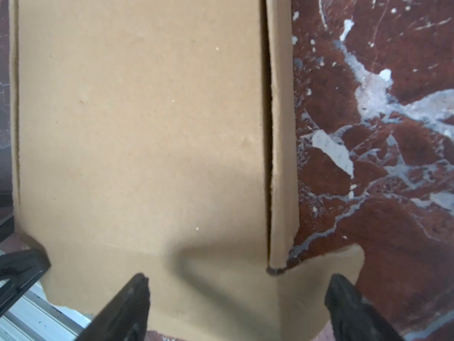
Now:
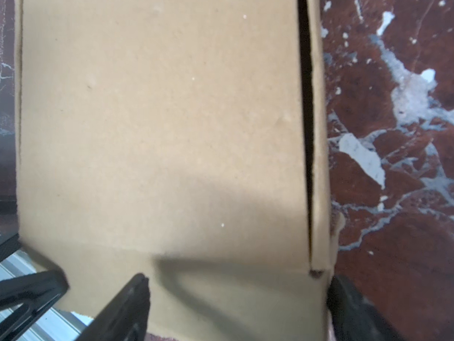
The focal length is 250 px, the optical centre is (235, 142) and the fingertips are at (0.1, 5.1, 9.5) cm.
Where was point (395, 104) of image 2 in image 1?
[359, 101]
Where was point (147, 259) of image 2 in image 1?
[134, 257]
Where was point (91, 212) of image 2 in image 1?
[85, 216]
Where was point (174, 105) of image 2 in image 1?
[157, 123]
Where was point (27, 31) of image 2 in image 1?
[23, 46]
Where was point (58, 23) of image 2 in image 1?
[52, 41]
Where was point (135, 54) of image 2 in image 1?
[123, 75]
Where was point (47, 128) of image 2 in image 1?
[40, 139]
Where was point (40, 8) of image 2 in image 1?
[35, 25]
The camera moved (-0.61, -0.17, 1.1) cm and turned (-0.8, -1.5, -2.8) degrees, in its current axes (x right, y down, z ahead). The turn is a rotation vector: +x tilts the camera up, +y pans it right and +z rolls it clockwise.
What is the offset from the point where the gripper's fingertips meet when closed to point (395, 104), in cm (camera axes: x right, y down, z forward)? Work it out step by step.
Same point in image 1: (359, 101)
Lens distortion: small
Without the rotation = (359, 101) rotated by (0.8, 1.5, 2.8) degrees = (370, 103)
Parallax in x = 370 - 395 = -25 px
Pixels from centre = 370 - 235 = 135 px
Depth = (focal length · move right - pixels from centre · move ahead) / parallax = (250 · (-0.61) - 135 · 1.1) / (-25) = (-152.5 - 148.5) / (-25) = -301 / (-25) = 12.0 cm
Right of the camera = (x - centre x) · depth / focal length = (395 - 235) · 12.0 / 250 = 7.7 cm
Down from the camera = (y - centre y) · depth / focal length = (104 - 142) · 12.0 / 250 = -1.8 cm
Offset = (right, down, depth) - fingertips = (7.7, -1.8, 12.0) - (0.1, 5.1, 9.5) = (7.6, -6.9, 2.5) cm
Between the fingers? no
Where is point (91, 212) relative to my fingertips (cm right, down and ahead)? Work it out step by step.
Same point in image 1: (85, 216)
Lens distortion: small
Without the rotation = (85, 216) rotated by (0.8, 1.5, 2.8) degrees = (91, 204)
Parallax in y = 204 - 212 = -8 px, too small to triangulate
Depth ≈ 11.7 cm
Right of the camera ≈ -6.7 cm
Down from the camera ≈ 3.1 cm
Offset = (right, down, depth) - fingertips = (-6.7, 3.1, 11.7) - (0.1, 5.1, 9.5) = (-6.8, -2.0, 2.2) cm
Between the fingers? no
